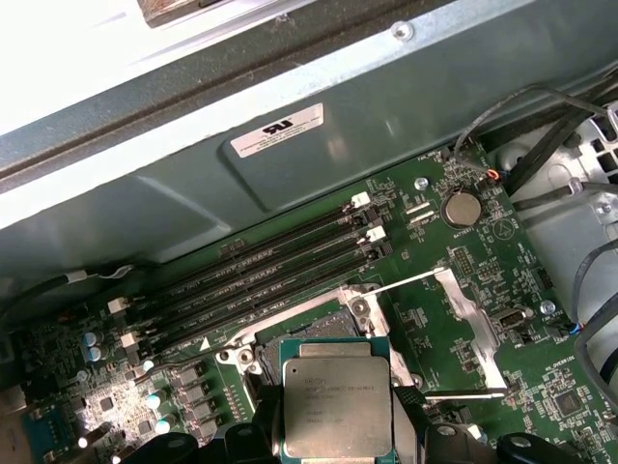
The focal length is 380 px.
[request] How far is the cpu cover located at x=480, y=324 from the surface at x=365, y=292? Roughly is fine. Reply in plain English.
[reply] The straight-line distance between the cpu cover located at x=480, y=324 and the surface at x=365, y=292 is 7 cm.
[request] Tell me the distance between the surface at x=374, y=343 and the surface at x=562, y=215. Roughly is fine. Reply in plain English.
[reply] Between the surface at x=374, y=343 and the surface at x=562, y=215, the distance is 17 cm.
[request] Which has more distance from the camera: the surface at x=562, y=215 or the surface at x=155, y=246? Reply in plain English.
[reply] Between the surface at x=155, y=246 and the surface at x=562, y=215, the object deeper in the scene is the surface at x=562, y=215.
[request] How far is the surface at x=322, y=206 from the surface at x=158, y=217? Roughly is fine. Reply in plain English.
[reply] The Euclidean distance from the surface at x=322, y=206 to the surface at x=158, y=217 measures 10 cm.
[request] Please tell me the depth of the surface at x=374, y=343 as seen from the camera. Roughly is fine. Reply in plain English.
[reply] The surface at x=374, y=343 appears at a camera distance of 15 cm.
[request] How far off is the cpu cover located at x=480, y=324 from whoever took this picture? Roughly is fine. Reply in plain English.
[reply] Looking through the camera, the cpu cover located at x=480, y=324 is about 22 cm away.
